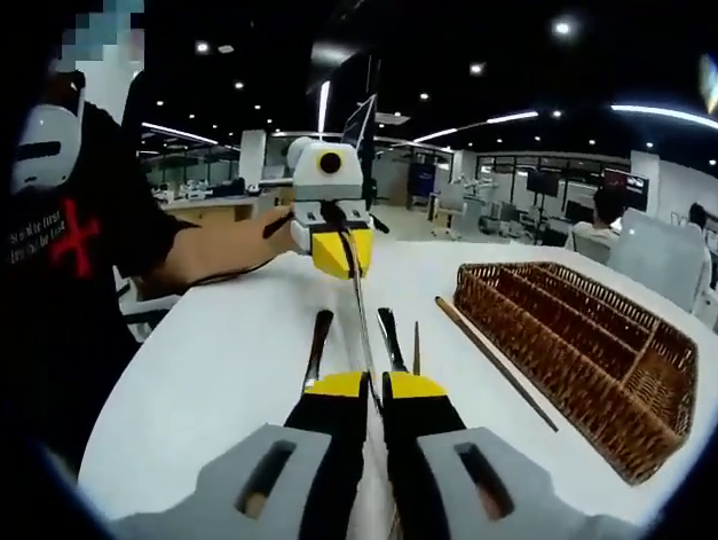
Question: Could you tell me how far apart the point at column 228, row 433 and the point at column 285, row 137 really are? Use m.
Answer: 6.501 m

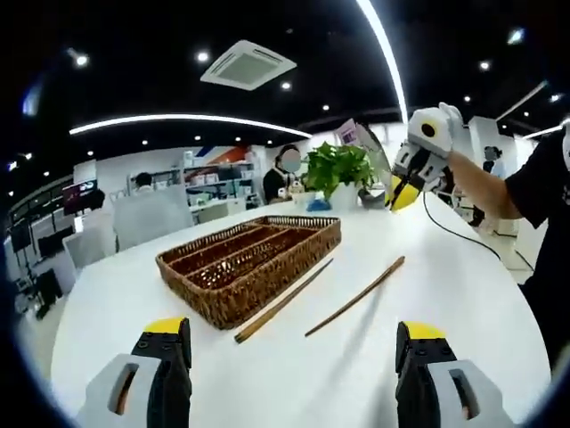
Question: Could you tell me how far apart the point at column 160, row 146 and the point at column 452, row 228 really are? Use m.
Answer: 5.307 m

